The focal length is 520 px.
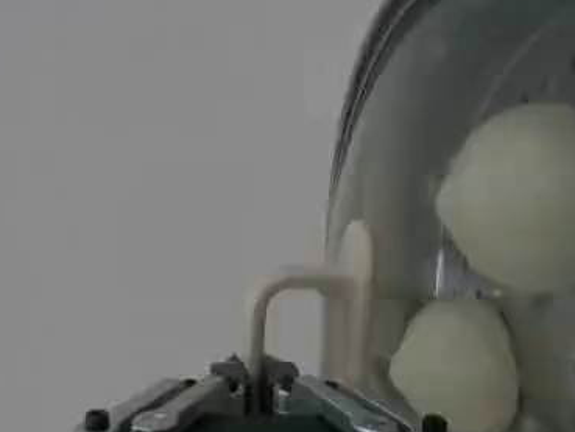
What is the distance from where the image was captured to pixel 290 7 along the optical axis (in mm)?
499

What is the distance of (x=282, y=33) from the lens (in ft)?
1.631

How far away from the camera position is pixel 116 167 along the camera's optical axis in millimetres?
471

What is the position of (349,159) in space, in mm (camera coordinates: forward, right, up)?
(296, 34, 31)

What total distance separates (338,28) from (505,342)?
1.159ft

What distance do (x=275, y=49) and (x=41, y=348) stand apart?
361mm

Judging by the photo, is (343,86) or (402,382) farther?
(343,86)

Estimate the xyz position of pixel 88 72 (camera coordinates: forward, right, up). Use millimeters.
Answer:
(466, -186, 134)

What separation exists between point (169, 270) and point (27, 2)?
0.923 ft

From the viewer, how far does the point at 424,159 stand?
0.957ft

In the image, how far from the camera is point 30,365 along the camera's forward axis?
458 millimetres

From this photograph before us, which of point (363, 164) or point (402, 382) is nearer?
point (402, 382)

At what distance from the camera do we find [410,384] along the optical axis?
0.889ft

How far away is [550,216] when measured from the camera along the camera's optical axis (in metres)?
0.202

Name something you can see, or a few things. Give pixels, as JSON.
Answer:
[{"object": "cream handle", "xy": [306, 276]}]

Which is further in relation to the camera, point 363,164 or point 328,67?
point 328,67

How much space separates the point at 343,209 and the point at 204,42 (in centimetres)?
26.0

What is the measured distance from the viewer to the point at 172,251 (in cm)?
48.0
